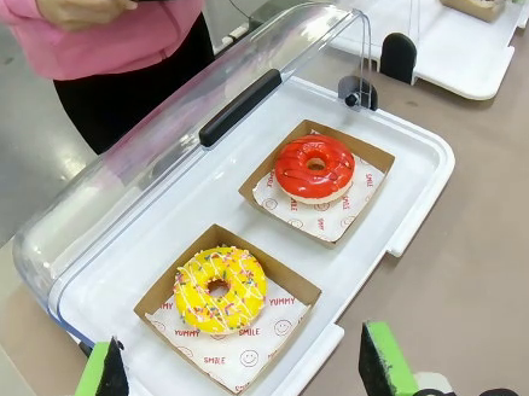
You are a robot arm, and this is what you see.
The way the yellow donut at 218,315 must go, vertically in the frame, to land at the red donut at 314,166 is up.
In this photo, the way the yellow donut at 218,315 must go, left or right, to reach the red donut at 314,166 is right.
